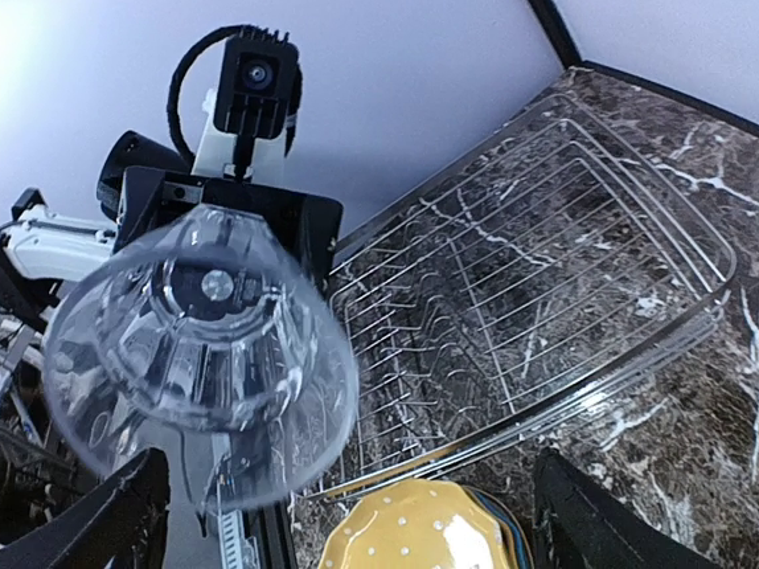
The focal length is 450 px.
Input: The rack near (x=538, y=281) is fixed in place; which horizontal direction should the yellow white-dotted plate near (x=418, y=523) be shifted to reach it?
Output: right
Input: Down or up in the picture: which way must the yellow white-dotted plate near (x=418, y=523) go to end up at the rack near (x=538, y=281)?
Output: up
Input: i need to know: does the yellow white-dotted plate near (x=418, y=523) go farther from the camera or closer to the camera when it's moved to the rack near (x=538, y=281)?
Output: farther
